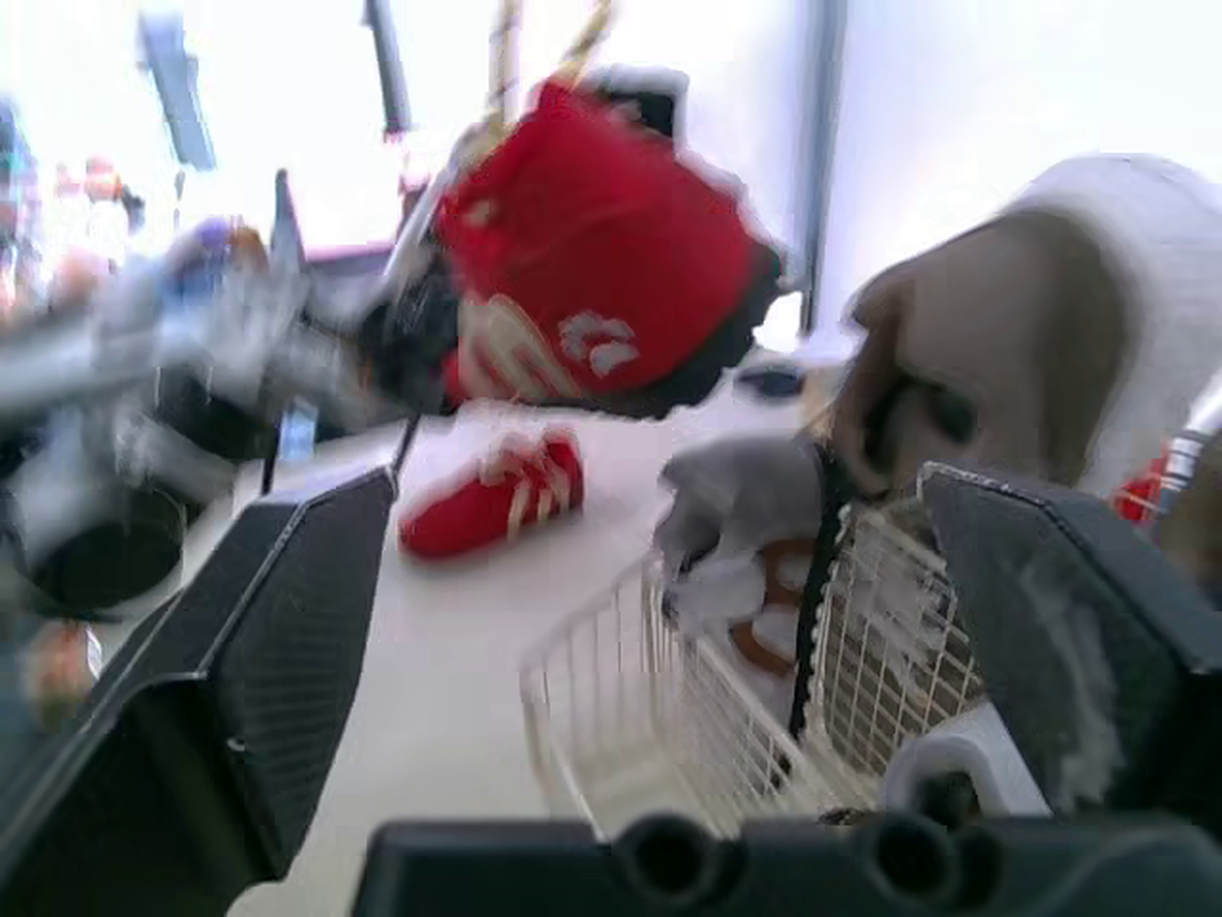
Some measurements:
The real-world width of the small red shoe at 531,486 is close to 61 mm.
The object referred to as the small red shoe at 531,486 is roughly 162 mm long.
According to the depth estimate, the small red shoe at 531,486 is 605 mm from the camera.
